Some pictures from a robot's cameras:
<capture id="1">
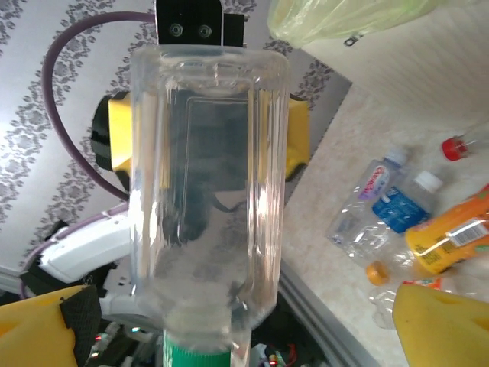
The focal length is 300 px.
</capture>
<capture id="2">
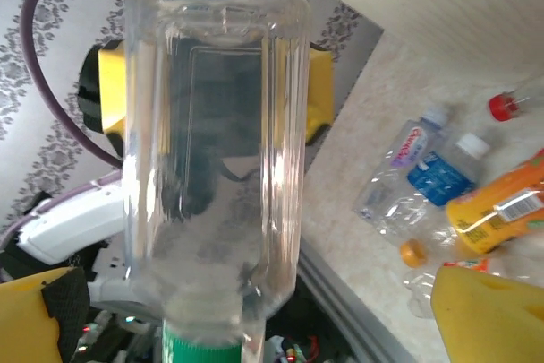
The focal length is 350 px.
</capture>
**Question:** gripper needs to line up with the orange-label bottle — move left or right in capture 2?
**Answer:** right

